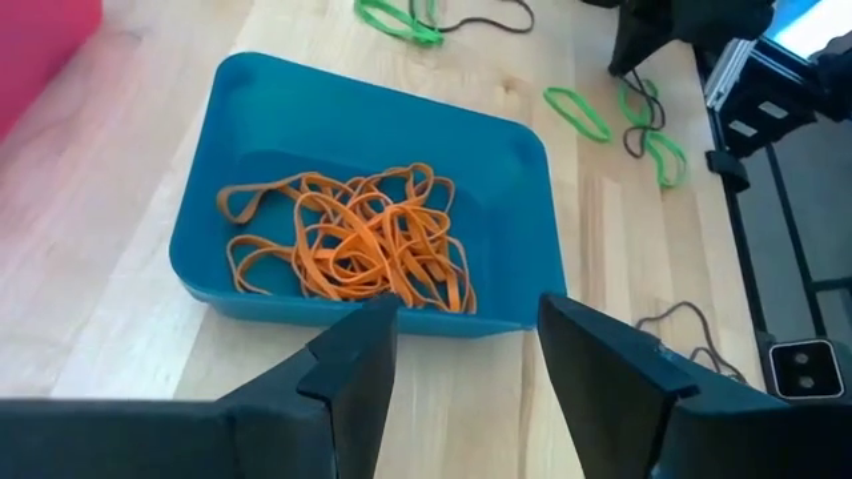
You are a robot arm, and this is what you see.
To be in line with the blue basket seen at (297, 120), the fingertips should slide 3 in to the left.
Pointing the fingers straight at the red basket seen at (45, 25) calls for a shift of 8 in to the left and 3 in up.
The axial distance from the jaws to the red basket seen at (45, 25) is 6 in.
In my own camera frame, to point at the blue basket seen at (297, 120) I have to go up.
For the fingertips to be even with the blue basket seen at (297, 120), the arm must advance 6 in.
